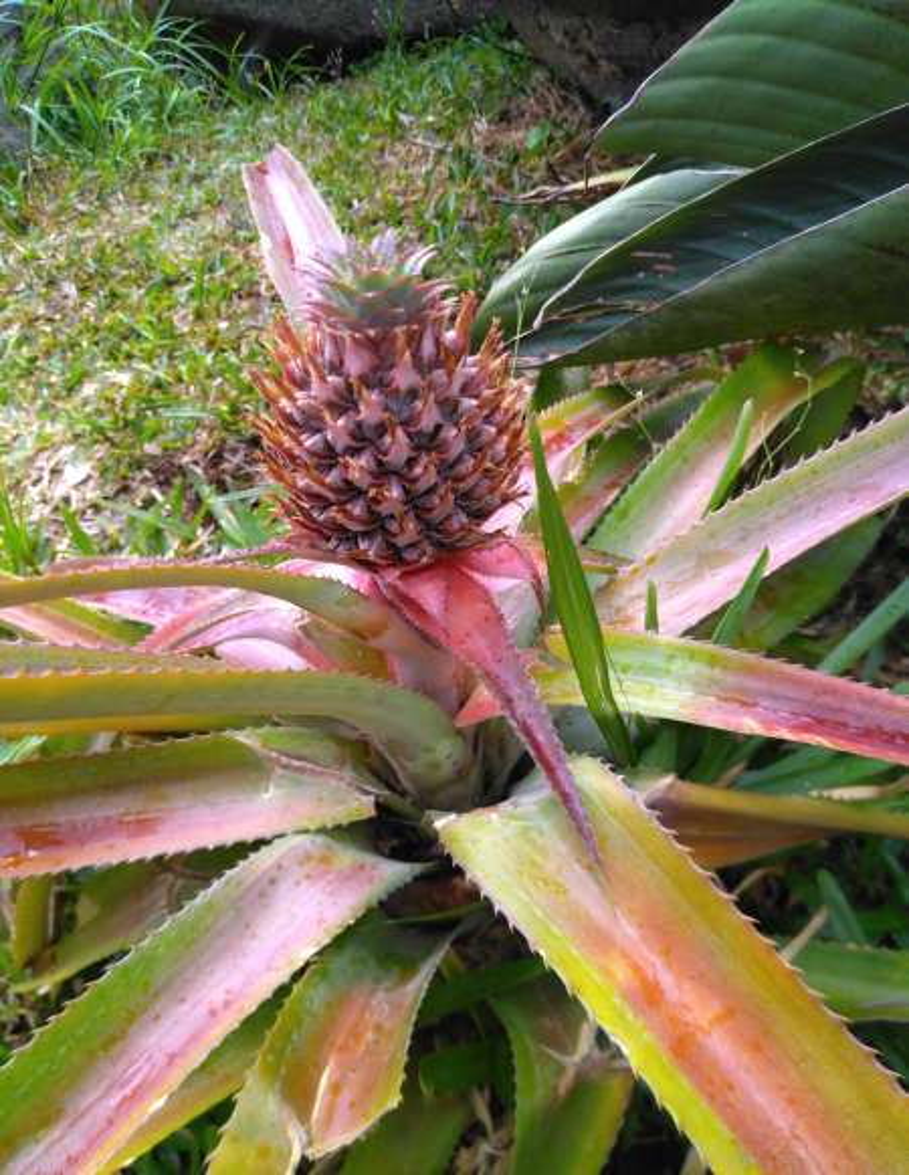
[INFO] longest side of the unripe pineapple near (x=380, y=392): 5.9 in
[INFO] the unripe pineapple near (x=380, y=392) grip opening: 3.5 in
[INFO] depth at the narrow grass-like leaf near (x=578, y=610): 21.8 in
